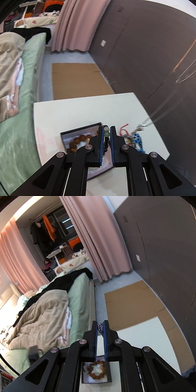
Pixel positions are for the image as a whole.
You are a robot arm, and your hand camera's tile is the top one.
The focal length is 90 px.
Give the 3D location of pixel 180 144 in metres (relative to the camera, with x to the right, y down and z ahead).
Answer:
(0.626, 0.346, 0.432)

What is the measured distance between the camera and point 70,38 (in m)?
1.250

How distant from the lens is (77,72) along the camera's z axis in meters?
1.166

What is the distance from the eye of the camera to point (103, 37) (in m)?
1.199

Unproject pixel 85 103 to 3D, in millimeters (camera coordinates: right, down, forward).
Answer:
(-42, 18, 320)

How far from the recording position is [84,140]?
22.1cm

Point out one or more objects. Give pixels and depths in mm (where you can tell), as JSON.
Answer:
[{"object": "open box", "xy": [81, 129], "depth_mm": 205}, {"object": "brown bead bracelet", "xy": [76, 141]}, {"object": "silver chain", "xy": [165, 105]}]

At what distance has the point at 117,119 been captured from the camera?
0.318 metres

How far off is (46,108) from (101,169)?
0.778ft

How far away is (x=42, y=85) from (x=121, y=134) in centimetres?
91.2

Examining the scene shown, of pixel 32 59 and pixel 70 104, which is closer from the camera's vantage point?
pixel 70 104

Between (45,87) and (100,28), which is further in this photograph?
(100,28)

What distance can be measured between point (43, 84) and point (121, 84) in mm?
848

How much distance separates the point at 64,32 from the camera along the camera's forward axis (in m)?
1.093

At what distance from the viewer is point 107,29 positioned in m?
1.080

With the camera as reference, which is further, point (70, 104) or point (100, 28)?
point (100, 28)

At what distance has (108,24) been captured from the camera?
105.5 centimetres

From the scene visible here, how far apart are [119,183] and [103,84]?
3.486 ft
